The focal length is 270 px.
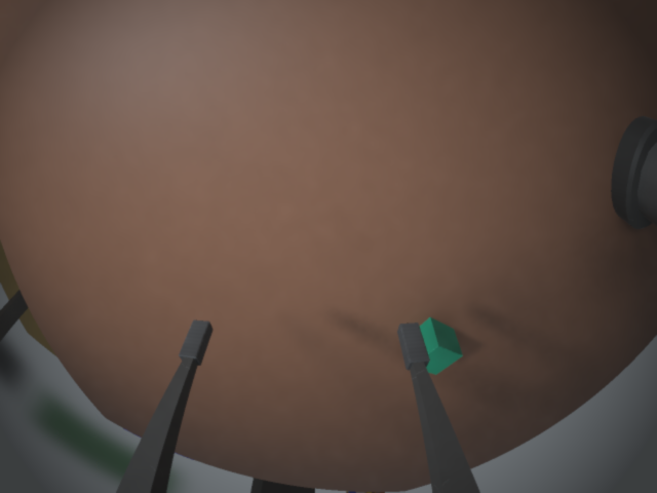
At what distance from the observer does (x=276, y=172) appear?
0.460 ft

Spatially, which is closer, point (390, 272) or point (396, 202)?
point (396, 202)

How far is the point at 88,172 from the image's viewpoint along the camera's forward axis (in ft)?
0.46

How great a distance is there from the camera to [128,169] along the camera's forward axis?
0.14 metres

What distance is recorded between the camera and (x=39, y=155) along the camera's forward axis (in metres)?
0.13

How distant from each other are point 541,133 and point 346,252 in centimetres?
14.1

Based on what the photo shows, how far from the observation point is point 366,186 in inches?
5.58

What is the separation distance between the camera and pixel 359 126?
12.5cm

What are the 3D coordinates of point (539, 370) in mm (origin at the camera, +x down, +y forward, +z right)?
(150, 238, 257)

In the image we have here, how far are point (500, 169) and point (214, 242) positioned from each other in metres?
0.18

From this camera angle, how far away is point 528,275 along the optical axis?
0.545 feet

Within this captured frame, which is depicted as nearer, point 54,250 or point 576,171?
point 576,171

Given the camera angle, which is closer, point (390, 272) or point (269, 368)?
point (390, 272)

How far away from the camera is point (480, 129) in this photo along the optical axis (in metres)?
0.12

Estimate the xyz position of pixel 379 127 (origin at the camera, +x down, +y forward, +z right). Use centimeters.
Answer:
(-5.9, 12.5, 2.5)

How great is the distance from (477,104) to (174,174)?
6.87 inches

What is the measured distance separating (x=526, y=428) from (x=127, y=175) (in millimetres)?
717
